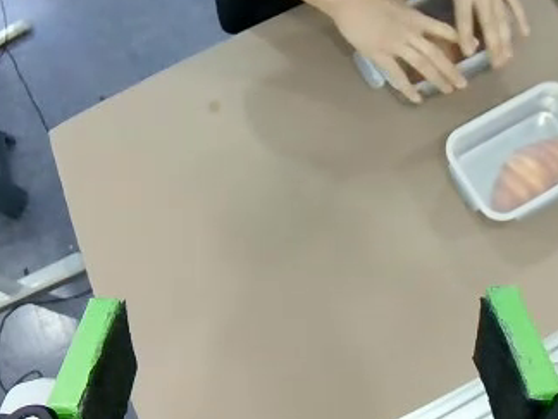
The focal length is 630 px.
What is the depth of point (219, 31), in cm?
208.2
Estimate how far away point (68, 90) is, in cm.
207.4
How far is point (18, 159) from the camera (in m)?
2.001
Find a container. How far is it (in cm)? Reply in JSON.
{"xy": [545, 112], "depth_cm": 80.9}
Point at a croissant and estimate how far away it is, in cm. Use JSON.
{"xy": [534, 168], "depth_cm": 74.2}
